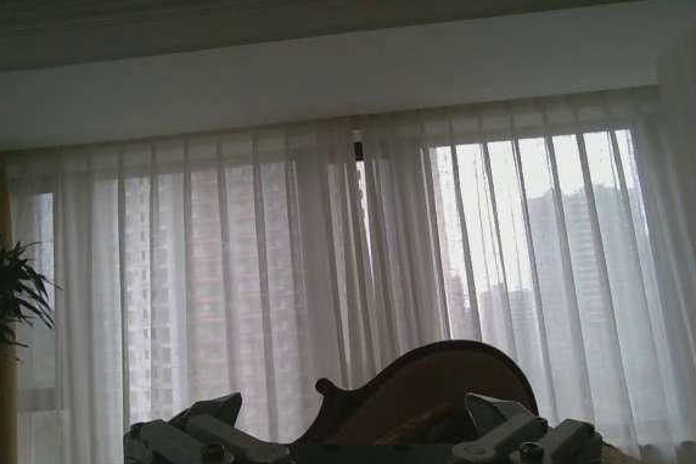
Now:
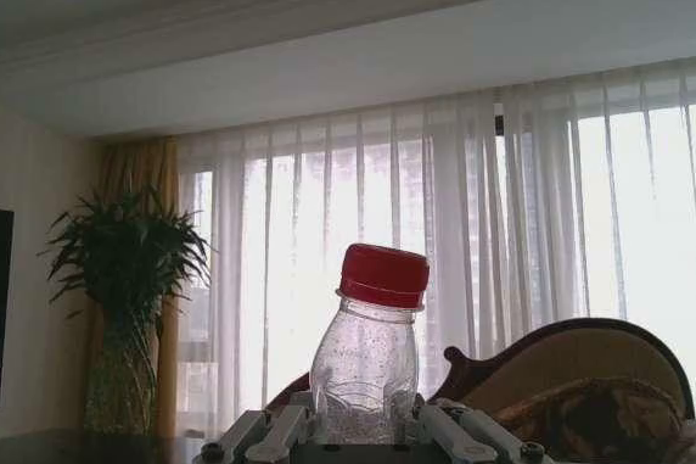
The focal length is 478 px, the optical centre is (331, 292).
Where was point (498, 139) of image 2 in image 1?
[358, 165]
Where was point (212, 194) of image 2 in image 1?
[53, 220]
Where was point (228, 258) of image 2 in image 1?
[76, 295]
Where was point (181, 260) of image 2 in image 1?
[15, 300]
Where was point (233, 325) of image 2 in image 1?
[85, 368]
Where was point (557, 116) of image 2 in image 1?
[411, 144]
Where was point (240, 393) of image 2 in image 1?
[97, 444]
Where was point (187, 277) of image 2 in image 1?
[25, 319]
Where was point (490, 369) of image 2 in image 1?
[362, 398]
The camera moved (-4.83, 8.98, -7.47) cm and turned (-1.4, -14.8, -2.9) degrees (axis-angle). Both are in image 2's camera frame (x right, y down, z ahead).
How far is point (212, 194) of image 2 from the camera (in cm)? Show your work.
Match in image 1: (53, 220)
Lens distortion: small
With the camera's turn undone = (53, 220) rotated by (1.4, 14.8, 2.9) degrees = (202, 206)
Parallax in y = 206 - 194 = 12 px
Pixels from centre = 206 - 292 = -86 px
Depth = (focal length * move down - pixels from centre * move ahead) / parallax = (478 * 8.98 - (-86) * (-7.47)) / 12 = (4292.44 - 642.42) / 12 = 3650.02 / 12 = 304.2 cm
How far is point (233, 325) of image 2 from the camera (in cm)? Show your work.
Match in image 1: (85, 368)
Lens distortion: small
With the camera's turn undone = (85, 368) rotated by (1.4, 14.8, 2.9) degrees = (223, 341)
Parallax in y = 341 - 325 = 16 px
Pixels from centre = 341 - 292 = 49 px
Depth = (focal length * move down - pixels from centre * move ahead) / parallax = (478 * 8.98 - 49 * (-7.47)) / 16 = (4292.44 - (-366.03)) / 16 = 4658.47 / 16 = 291.2 cm
